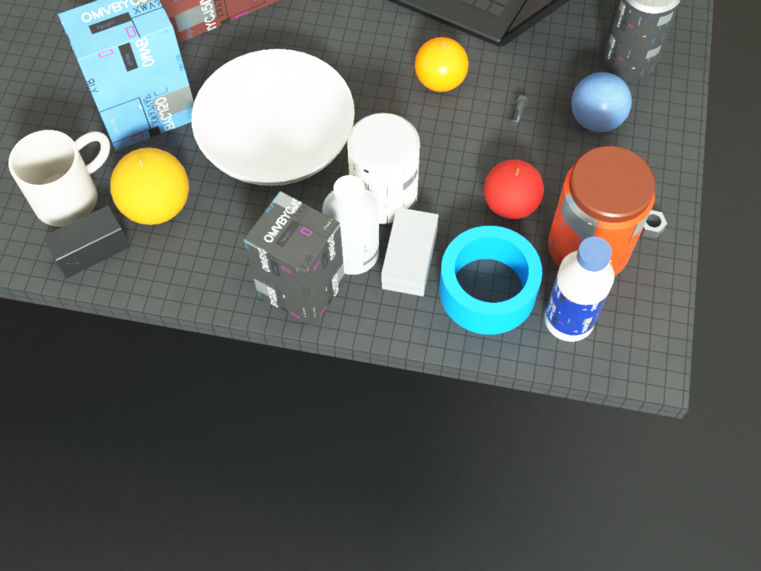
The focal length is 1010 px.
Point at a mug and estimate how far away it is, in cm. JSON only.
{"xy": [51, 164], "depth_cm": 112.7}
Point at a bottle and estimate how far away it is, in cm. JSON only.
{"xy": [580, 290], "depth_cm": 95.7}
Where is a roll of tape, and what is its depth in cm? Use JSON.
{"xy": [497, 250], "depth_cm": 107.7}
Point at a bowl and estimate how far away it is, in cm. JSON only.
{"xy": [273, 116], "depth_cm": 117.8}
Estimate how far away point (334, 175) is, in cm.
114.6
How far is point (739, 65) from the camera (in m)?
2.360
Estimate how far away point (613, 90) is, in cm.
111.6
